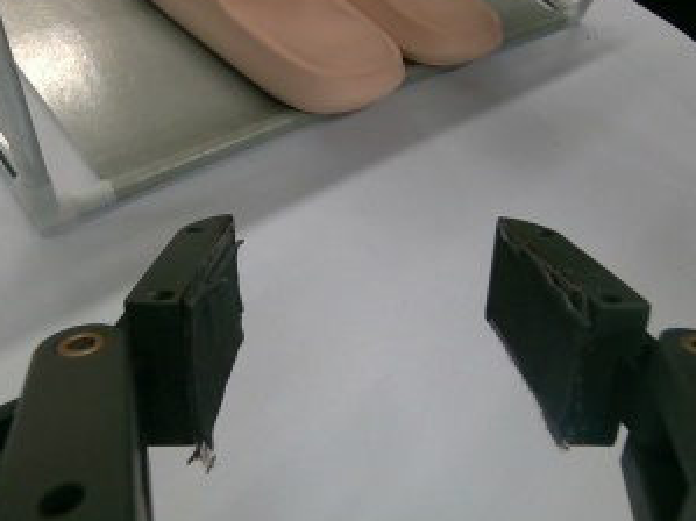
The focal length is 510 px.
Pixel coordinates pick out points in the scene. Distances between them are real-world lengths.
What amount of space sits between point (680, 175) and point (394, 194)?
0.234 m

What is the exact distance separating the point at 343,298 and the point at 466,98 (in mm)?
197

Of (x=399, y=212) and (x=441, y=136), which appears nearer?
(x=399, y=212)

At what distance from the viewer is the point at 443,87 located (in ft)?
1.169

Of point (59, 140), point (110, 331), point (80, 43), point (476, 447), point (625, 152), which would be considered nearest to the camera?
point (110, 331)

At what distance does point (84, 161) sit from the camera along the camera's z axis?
239 mm

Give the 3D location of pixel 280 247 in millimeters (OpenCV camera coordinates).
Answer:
(-33, -6, 243)

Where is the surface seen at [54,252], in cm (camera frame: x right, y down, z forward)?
(-12.5, -0.3, 21.1)

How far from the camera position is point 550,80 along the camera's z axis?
1.314ft

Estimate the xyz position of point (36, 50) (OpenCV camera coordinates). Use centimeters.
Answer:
(-17.3, -11.7, 27.3)

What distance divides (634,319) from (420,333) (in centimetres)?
16.4

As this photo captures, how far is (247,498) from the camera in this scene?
7.02 inches

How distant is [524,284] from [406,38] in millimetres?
278

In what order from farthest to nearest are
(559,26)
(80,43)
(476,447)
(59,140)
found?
(559,26) > (80,43) > (59,140) > (476,447)

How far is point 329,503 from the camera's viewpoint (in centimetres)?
18.5

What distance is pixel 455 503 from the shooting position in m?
0.197

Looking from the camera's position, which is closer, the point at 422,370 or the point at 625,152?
the point at 422,370

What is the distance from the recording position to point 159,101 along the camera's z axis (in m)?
0.275

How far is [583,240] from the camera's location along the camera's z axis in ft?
0.995

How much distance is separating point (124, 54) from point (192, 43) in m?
0.042

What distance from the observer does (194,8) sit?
0.974 ft

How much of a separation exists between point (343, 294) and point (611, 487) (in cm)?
14.3

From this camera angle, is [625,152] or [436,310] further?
[625,152]
